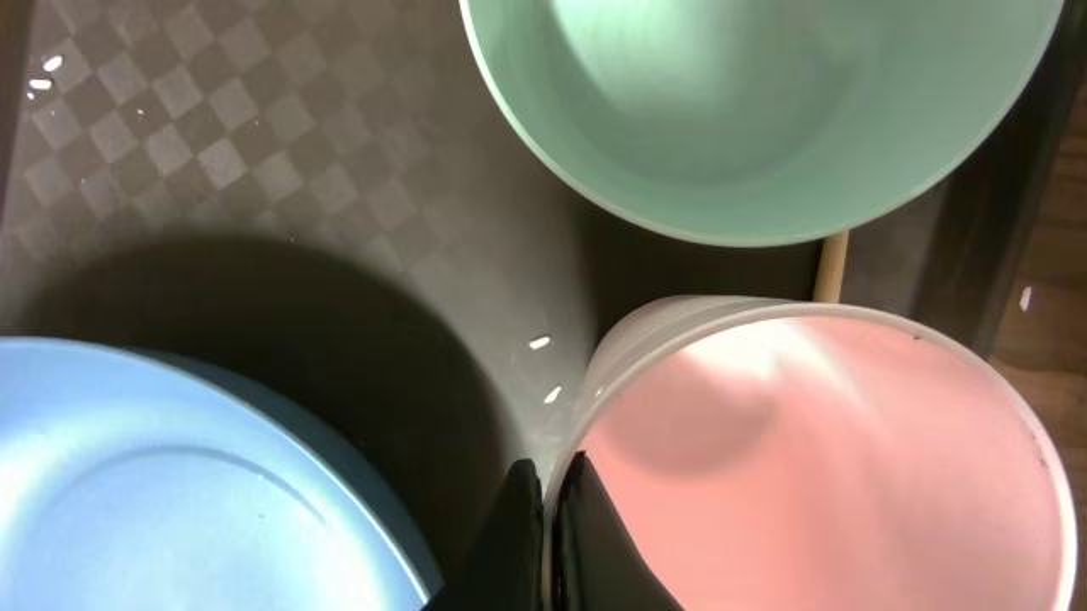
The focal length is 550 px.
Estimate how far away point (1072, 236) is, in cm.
15.7
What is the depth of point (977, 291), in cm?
15.9
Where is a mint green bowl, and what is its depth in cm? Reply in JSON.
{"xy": [749, 119], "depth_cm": 15.7}
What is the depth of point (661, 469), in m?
0.154
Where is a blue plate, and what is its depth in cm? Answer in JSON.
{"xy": [179, 508], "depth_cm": 17.7}
